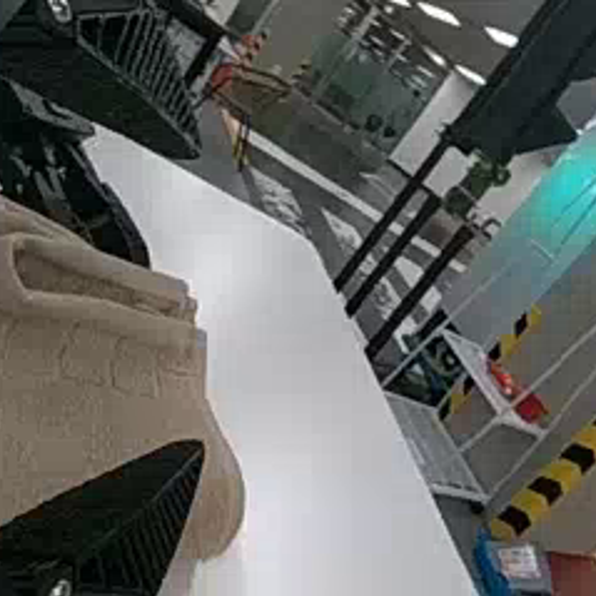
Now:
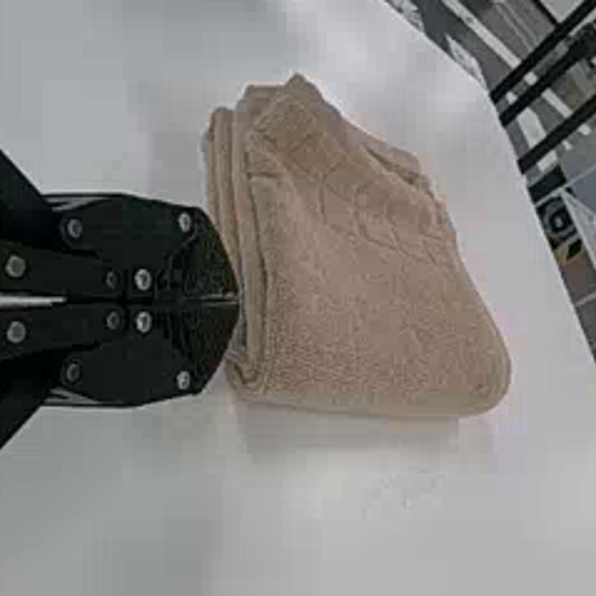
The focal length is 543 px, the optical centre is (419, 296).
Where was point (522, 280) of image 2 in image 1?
[328, 406]
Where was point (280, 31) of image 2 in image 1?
hidden
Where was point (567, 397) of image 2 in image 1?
[376, 521]
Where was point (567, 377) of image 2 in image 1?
[379, 499]
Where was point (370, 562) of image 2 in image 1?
out of view
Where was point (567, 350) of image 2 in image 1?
[382, 470]
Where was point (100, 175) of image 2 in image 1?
out of view
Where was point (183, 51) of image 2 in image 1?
out of view
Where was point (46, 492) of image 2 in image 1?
out of view
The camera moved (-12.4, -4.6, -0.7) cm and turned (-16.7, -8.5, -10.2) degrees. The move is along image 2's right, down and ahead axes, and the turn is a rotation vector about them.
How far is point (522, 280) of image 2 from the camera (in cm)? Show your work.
Match in image 1: (328, 406)
Lens distortion: small
Without the rotation = (328, 406) rotated by (16.7, 8.5, 10.2) degrees = (407, 236)
Disparity in x = 407 − 522 = -115 px
Pixels from centre = 407 − 419 = -12 px
Depth = (focal length × move right − pixels from centre × move ahead) / disparity = (543 × (-12.4) − (-12) × (-0.7)) / (-115) = (-6733.2 − 8.4) / (-115) = -6741.6 / (-115) = 58.6 cm
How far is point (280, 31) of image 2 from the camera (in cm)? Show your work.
Match in image 1: hidden, so can't triangulate
Depth ≈ 49.6 cm
